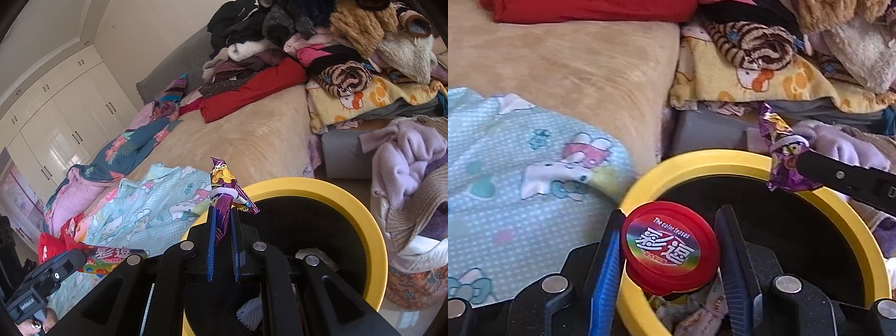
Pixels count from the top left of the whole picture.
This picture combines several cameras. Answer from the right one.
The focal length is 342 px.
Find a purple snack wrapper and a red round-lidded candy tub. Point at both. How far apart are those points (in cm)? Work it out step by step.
Purple snack wrapper: pixel (781, 148), depth ~ 24.9 cm
Red round-lidded candy tub: pixel (671, 256), depth ~ 10.0 cm
Difference across the image ~ 9.1 cm
Depth difference = 24.9 - 10.0 = 14.9 cm
Distance = sqrt(difference across the image**2 + depth difference**2) = sqrt(9.1**2 + 14.9**2) = 17.5 cm
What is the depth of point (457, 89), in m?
0.418
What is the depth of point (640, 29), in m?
0.747
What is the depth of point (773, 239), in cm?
40.3
